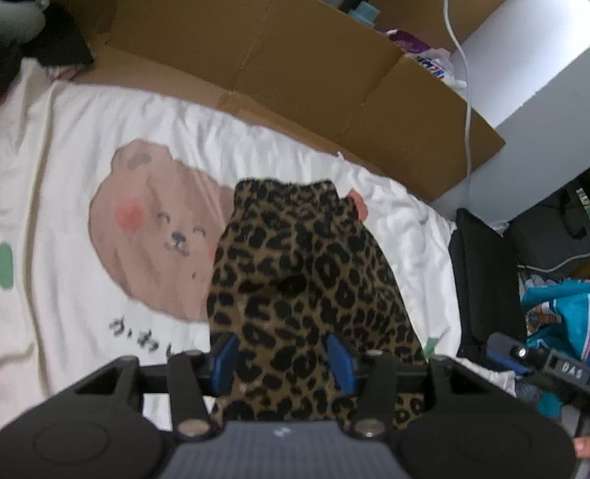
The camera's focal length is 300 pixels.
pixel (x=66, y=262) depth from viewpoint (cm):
22.7
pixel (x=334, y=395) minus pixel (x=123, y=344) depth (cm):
4.5
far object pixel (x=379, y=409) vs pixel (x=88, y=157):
pixel (x=88, y=157)
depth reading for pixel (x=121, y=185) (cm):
28.8
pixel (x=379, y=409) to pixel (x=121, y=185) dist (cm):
32.5
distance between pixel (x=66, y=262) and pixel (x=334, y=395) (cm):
29.7
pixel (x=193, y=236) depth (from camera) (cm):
30.3
